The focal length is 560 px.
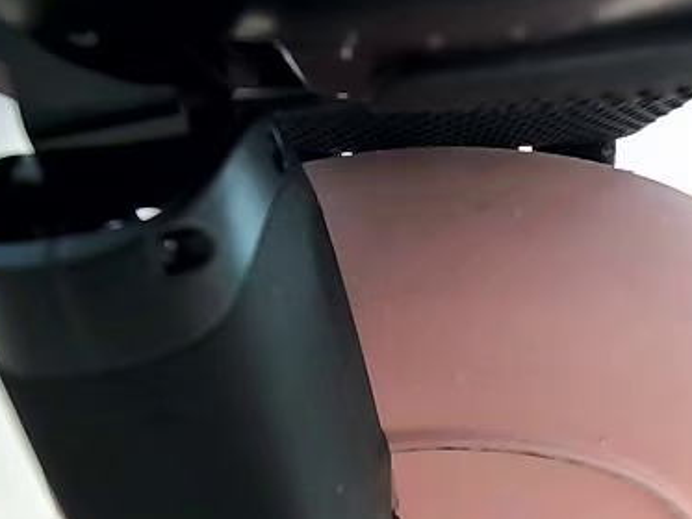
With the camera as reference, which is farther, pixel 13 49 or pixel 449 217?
pixel 449 217

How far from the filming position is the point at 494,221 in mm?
86

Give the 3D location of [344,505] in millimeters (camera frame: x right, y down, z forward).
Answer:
(0, 29, 64)

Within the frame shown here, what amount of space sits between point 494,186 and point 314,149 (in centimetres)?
2.9

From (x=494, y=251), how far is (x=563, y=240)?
1.1 cm

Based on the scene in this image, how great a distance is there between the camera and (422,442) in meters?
0.082

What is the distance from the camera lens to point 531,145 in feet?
0.297

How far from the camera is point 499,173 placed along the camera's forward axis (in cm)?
8.7

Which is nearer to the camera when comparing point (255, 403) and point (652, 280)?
point (255, 403)

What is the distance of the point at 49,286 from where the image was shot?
0.159ft

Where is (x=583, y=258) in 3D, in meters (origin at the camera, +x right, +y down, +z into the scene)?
(0.037, 0.000, 0.083)

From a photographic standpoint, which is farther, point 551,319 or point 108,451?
point 551,319

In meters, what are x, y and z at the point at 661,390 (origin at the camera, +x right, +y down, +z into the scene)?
(0.051, 0.021, 0.083)

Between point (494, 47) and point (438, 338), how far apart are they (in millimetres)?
45

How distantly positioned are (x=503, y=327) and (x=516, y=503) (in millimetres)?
66

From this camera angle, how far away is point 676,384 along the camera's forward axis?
0.272ft

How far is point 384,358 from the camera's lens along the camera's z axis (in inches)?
3.29

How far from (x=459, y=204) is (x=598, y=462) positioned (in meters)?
0.048

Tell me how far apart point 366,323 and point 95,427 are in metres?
0.041

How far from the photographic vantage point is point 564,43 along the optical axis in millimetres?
50

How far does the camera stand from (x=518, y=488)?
121mm
